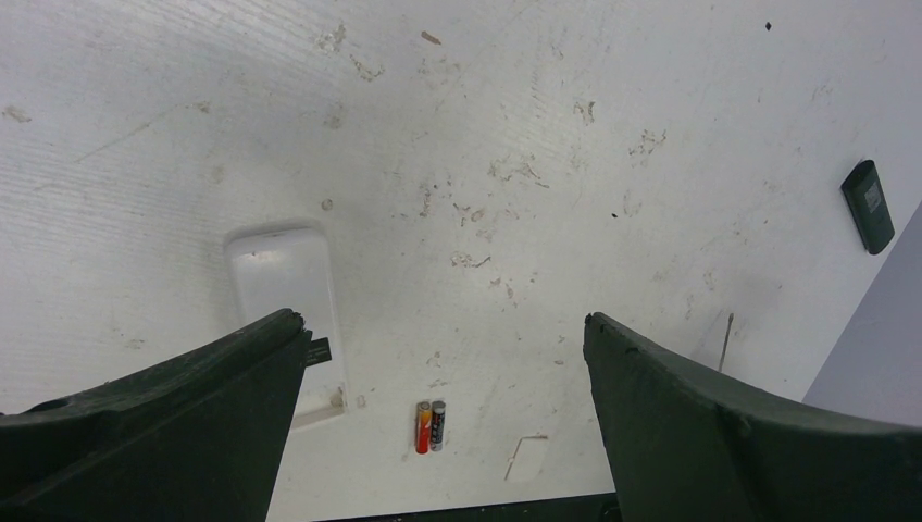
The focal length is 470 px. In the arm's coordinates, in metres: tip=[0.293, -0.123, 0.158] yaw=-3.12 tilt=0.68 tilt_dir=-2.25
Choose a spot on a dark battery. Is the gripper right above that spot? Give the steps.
Dark battery: pixel (436, 439)
Going straight down, the gripper lands at: (333, 208)
Error right in the image ~ 0.061 m
Error up in the image ~ -0.191 m
Image right, in the arm's axes = (cos(yaw), sin(yaw)) = (cos(-3.12), sin(-3.12)) = (-1.000, -0.022)
Image up, in the arm's axes = (-sin(yaw), cos(yaw)) = (0.022, -1.000)
Move = error right * image right + error up * image up = 0.061 * (-1.000, -0.022) + (-0.191) * (0.022, -1.000) = (-0.065, 0.190) m
Goal = tip + move = (0.293, -0.123) + (-0.065, 0.190) = (0.228, 0.067) m
Distance to move = sqrt((-0.065)**2 + 0.190**2) = 0.201 m
Lined up (within 0.02 m)? 0.201 >= 0.02, so no
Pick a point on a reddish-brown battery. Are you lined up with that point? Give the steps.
Reddish-brown battery: pixel (424, 408)
Going straight down, the gripper lands at: (333, 208)
Error right in the image ~ 0.054 m
Error up in the image ~ -0.162 m
Image right, in the arm's axes = (cos(yaw), sin(yaw)) = (cos(-3.12), sin(-3.12)) = (-1.000, -0.022)
Image up, in the arm's axes = (-sin(yaw), cos(yaw)) = (0.022, -1.000)
Move = error right * image right + error up * image up = 0.054 * (-1.000, -0.022) + (-0.162) * (0.022, -1.000) = (-0.058, 0.161) m
Goal = tip + move = (0.293, -0.123) + (-0.058, 0.161) = (0.235, 0.038) m
Distance to move = sqrt((-0.058)**2 + 0.161**2) = 0.171 m
Lined up (within 0.02 m)? 0.171 >= 0.02, so no
